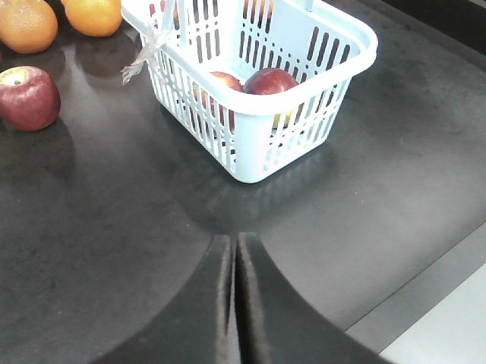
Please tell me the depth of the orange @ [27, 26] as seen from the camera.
0.576 m
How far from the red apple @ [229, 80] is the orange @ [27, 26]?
0.343 m
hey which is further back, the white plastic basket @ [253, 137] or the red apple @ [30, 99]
The red apple
